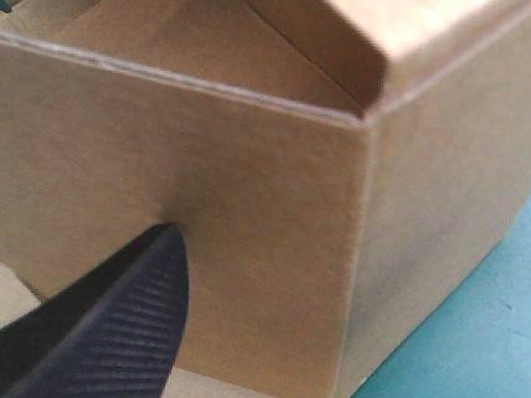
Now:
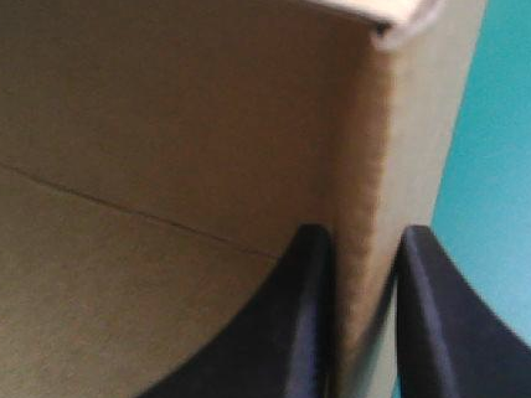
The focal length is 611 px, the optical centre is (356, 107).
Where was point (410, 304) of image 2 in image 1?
on the gripper
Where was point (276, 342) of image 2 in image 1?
on the gripper
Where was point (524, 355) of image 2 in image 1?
on the gripper
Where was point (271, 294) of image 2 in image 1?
on the gripper
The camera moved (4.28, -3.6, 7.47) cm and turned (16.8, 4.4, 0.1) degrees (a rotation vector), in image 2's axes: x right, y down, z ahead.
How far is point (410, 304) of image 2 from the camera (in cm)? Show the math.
In image 1: it moves with the camera, so can't triangulate
Depth by eye ≈ 9.6 cm
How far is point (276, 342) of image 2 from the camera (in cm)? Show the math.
In image 1: it moves with the camera, so can't triangulate
Depth by eye ≈ 7.8 cm
